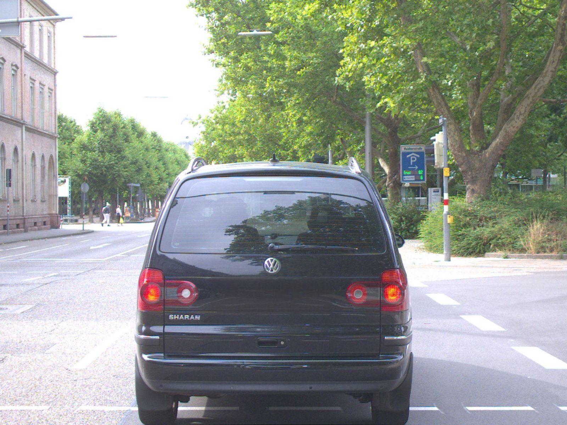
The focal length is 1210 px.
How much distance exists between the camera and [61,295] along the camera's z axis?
18.5 m

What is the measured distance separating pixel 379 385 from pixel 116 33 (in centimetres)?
4407

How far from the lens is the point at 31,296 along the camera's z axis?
1825cm

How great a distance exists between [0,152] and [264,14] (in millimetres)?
16220

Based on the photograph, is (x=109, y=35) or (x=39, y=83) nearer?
(x=109, y=35)

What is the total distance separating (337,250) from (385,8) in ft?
77.1

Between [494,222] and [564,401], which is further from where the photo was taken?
[494,222]

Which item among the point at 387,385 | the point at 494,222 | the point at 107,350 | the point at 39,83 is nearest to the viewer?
the point at 387,385

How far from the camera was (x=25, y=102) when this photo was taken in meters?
64.9

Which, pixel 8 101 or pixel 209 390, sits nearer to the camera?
pixel 209 390

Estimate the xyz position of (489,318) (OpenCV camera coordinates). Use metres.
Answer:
(2.50, 1.28, 14.74)

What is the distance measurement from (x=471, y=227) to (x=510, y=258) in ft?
5.79

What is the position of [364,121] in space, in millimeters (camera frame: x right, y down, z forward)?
(3433, -3836, 51652)

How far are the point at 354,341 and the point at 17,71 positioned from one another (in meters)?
57.5

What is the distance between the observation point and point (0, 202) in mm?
57758

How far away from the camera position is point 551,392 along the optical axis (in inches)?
370

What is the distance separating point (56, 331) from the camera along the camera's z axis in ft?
44.0

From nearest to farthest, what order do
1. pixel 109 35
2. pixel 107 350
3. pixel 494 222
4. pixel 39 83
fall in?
pixel 107 350 < pixel 494 222 < pixel 109 35 < pixel 39 83

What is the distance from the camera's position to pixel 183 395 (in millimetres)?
6838

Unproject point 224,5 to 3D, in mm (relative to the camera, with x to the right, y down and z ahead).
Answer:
(-2395, -8410, 49527)

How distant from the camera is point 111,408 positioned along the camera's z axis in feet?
28.5

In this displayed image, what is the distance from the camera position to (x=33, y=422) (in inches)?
317

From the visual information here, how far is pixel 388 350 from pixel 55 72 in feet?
229
